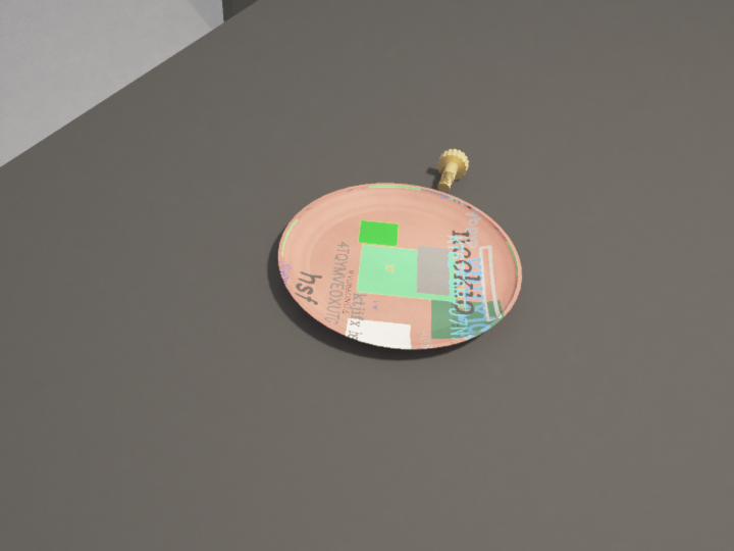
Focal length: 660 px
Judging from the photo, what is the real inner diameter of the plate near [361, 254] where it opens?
12.8 cm

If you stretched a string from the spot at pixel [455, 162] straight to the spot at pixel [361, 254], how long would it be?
10.0 cm

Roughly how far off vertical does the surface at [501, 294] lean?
65 deg

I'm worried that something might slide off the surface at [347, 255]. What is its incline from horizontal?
0 deg

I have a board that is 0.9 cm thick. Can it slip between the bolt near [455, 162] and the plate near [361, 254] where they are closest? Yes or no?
no

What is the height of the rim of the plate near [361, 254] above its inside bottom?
0.8 cm

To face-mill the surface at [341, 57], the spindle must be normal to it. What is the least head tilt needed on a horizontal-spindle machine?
90 deg

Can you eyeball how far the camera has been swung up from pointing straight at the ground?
46 deg

